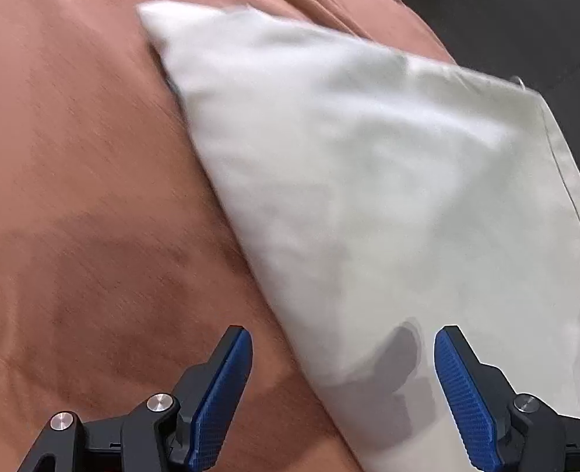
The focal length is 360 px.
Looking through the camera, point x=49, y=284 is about 136 millimetres away.
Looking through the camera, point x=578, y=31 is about 628 millimetres away.
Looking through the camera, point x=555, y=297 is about 206 millimetres away.
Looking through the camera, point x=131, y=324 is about 147 millimetres away.
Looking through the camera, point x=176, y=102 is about 192 millimetres away.
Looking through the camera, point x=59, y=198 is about 146 millimetres away.
